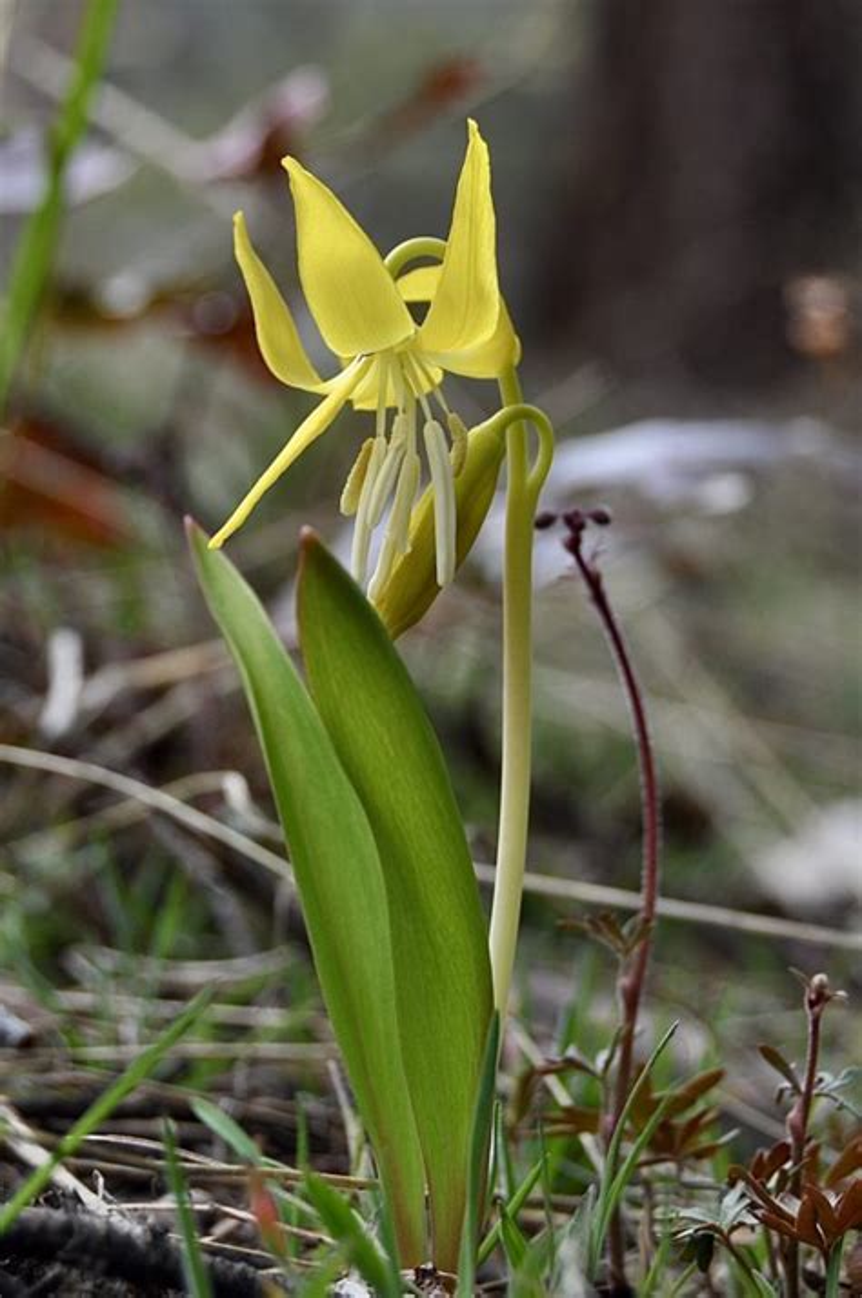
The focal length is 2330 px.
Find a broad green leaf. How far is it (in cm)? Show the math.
Pixel: (408, 866)
Opposite edges: (310, 533), (451, 1269)
Apparent size = sqrt((451 - 310)^2 + (1269 - 533)^2) = 749 px
Actual size: about 9.8 cm
Distance from the camera = focal length * actual size / apparent size = 2330 * 9.8 / 749 = 30.5 cm
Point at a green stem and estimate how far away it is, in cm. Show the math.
Pixel: (513, 697)
Opposite edges: (502, 1013), (513, 369)
Apparent size = sqrt((513 - 502)^2 + (1013 - 369)^2) = 644 px
Actual size: about 8.7 cm
Distance from the camera = focal length * actual size / apparent size = 2330 * 8.7 / 644 = 31.5 cm
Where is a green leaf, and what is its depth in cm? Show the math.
Pixel: (330, 886)
Opposite edges: (193, 526), (422, 1257)
Apparent size = sqrt((422 - 193)^2 + (1257 - 526)^2) = 766 px
Actual size: about 10.1 cm
Distance from the camera = focal length * actual size / apparent size = 2330 * 10.1 / 766 = 30.7 cm
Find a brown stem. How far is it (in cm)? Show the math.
Pixel: (651, 853)
Opposite edges: (602, 515), (624, 1289)
Apparent size = sqrt((624 - 602)^2 + (1289 - 515)^2) = 774 px
Actual size: about 11.3 cm
Distance from the camera = focal length * actual size / apparent size = 2330 * 11.3 / 774 = 34.0 cm
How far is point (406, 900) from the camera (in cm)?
30.7
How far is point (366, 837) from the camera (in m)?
0.304
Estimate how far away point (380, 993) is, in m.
0.310
